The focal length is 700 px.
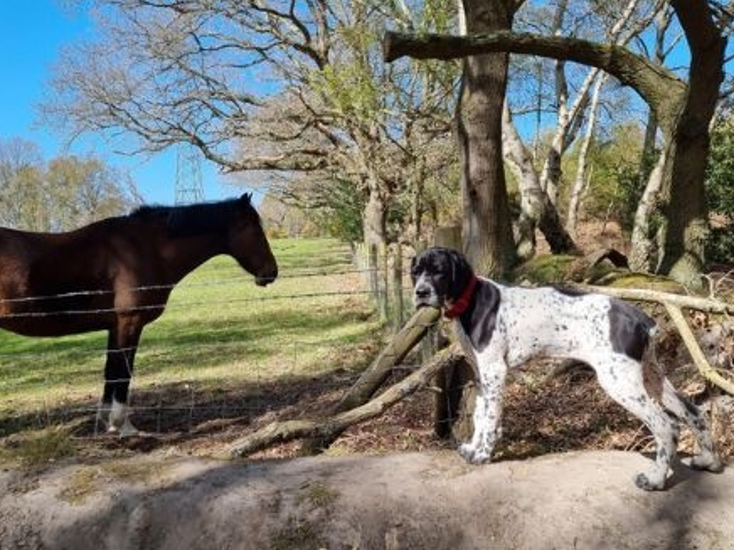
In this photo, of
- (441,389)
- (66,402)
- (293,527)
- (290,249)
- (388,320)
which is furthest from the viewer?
(290,249)

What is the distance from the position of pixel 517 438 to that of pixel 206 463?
8.11 feet

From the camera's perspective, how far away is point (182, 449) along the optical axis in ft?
20.6

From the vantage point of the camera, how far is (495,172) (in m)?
5.93

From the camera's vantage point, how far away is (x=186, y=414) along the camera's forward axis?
7.60 metres

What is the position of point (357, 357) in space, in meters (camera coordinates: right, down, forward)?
(-0.14, 1.23, 10.42)

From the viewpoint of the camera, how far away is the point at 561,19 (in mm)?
16687

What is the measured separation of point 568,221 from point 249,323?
12208 mm

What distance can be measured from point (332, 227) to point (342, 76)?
20.7 m

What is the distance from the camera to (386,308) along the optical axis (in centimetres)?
1291

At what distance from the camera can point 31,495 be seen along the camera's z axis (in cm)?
368

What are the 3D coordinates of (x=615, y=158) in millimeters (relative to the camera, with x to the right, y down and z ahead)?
(9134, -4274, 26538)

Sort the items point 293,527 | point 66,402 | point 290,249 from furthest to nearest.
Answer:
point 290,249 → point 66,402 → point 293,527

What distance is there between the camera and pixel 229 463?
394cm

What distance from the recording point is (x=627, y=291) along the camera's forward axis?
15.0ft

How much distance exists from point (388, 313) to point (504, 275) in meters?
7.00

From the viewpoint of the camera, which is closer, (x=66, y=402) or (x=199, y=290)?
(x=66, y=402)

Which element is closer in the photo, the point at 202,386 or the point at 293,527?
the point at 293,527

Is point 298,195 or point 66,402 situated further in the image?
point 298,195

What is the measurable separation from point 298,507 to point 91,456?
1664 millimetres

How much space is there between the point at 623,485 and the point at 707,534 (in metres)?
0.39

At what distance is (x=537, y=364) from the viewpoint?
6.87 metres

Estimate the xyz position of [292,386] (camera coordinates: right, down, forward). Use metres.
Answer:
(-0.94, 1.39, 8.74)
